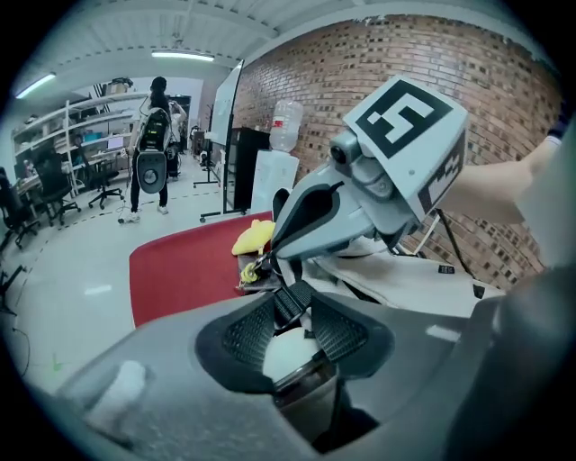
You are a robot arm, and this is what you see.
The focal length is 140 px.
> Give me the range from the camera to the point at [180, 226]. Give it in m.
Roughly 1.267 m from the viewpoint.
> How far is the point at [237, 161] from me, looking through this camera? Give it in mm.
I'd say 1435 mm.
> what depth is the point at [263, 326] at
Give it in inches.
Its depth is about 3.4 in.
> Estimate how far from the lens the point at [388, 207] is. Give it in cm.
I'd estimate 8.2 cm.
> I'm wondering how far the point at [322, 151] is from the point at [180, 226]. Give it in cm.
That's roughly 164.5 cm.
